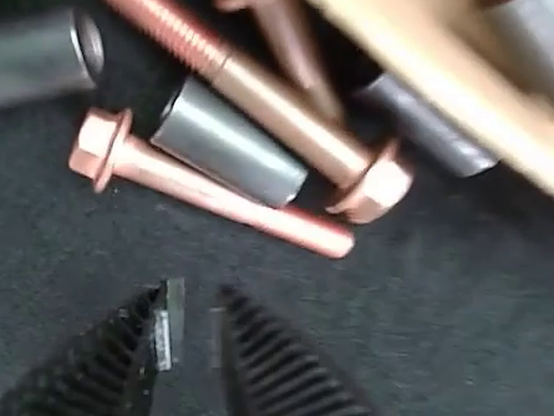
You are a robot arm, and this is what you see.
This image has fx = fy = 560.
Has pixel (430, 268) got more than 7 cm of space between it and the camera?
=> yep
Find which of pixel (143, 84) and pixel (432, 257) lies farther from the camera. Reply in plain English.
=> Pixel (432, 257) is further away.
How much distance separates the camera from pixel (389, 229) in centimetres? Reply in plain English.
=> Roughly 15.3 cm from the viewpoint.
